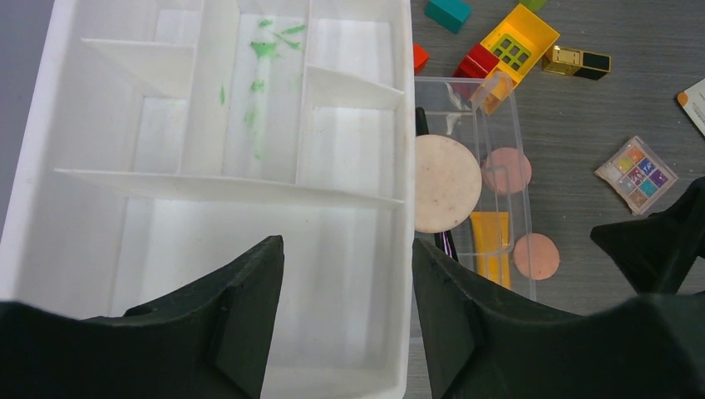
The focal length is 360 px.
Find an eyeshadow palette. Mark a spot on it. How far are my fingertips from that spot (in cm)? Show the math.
Where the fingertips would meet: pixel (346, 245), depth ~ 14.9 cm
Eyeshadow palette: pixel (635, 170), depth ~ 43.3 cm
Ahead = object depth - fingertip depth = 43.3 - 14.9 = 28.4 cm
Right of the fingertips ~ 34.8 cm
Down from the fingertips ~ -5.6 cm
Straight-line distance = sqrt(ahead**2 + right**2 + down**2) = sqrt(28.4**2 + 34.8**2 + (-5.6)**2) = 45.3 cm
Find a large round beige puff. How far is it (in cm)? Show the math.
Pixel: (449, 176)
Opposite edges: (448, 230), (449, 138)
Size in the image = sqrt((449 - 448)**2 + (230 - 138)**2) = 92 px
Real size ~ 8.2 cm
Depth = focal length * real size / size in the image = 360 * 8.2 / 92 = 32.1 cm
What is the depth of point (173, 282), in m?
0.198
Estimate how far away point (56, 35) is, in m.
0.167
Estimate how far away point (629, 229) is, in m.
0.275
